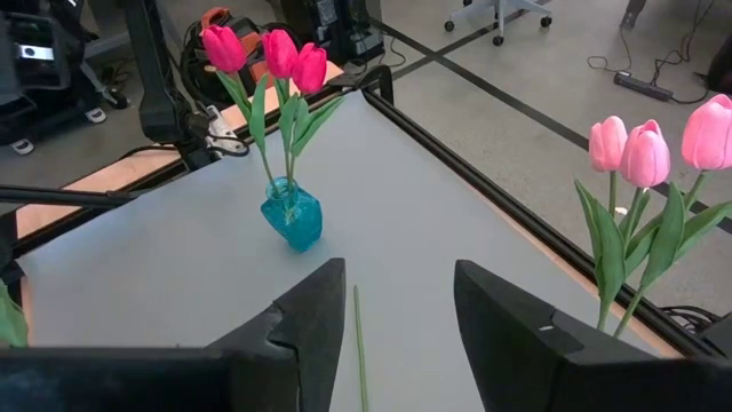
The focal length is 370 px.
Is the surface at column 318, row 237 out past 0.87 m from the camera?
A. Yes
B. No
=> B
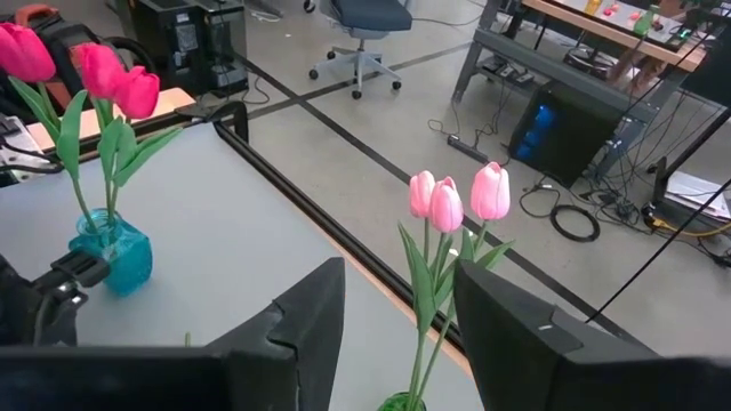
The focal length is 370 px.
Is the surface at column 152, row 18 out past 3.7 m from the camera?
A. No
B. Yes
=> A
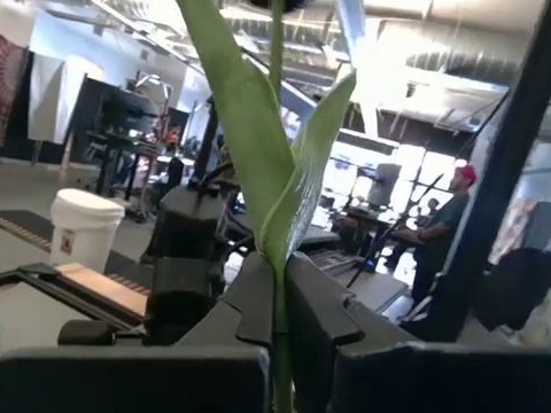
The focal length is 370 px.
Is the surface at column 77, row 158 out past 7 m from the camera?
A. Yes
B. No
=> B
